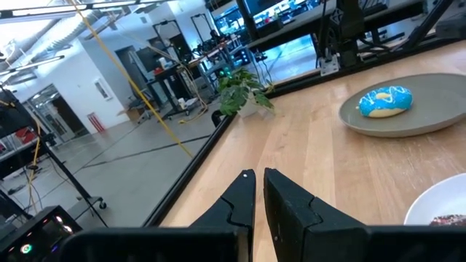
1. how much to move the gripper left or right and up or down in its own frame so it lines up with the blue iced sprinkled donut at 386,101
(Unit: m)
right by 0.243 m, then down by 0.029 m
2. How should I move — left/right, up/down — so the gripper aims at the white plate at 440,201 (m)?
right by 0.192 m, then down by 0.086 m
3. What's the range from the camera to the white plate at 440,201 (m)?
approximately 0.230 m
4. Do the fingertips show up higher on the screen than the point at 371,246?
yes
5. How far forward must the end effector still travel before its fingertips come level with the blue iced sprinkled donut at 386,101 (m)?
approximately 0.293 m
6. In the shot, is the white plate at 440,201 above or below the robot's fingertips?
below
